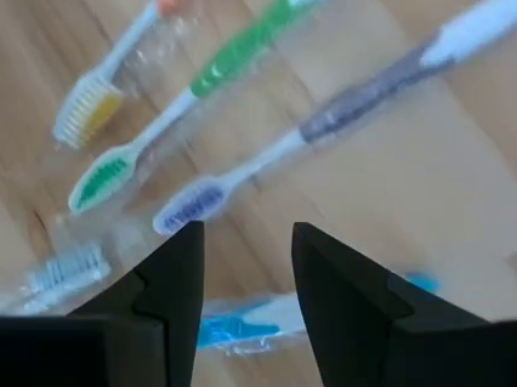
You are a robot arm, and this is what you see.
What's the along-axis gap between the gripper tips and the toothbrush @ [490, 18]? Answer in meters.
around 0.059 m
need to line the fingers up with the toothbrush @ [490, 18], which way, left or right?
right
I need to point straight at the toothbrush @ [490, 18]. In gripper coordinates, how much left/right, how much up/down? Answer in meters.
0.092 m right and 0.057 m up
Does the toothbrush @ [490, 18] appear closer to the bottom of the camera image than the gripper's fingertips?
no
